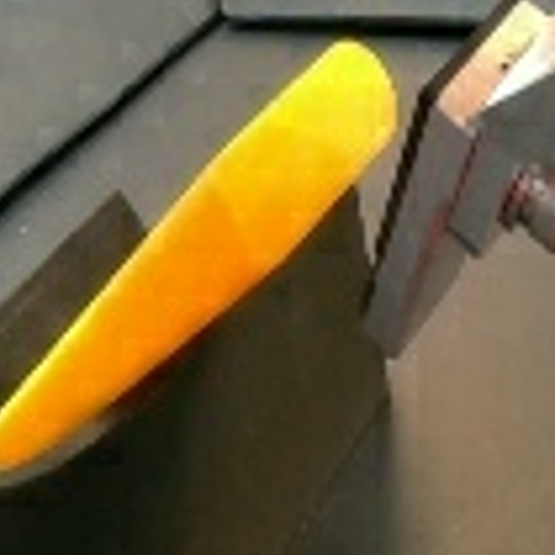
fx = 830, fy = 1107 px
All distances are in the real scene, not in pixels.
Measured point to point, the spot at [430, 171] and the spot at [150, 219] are 25.2 cm apart.
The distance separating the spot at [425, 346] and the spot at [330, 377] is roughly 4.5 cm.
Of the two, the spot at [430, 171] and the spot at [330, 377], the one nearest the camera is the spot at [430, 171].
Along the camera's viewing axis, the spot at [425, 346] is 25.4 cm out.
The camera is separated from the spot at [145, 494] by 17.1 cm.
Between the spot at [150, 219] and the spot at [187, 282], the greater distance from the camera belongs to the spot at [150, 219].
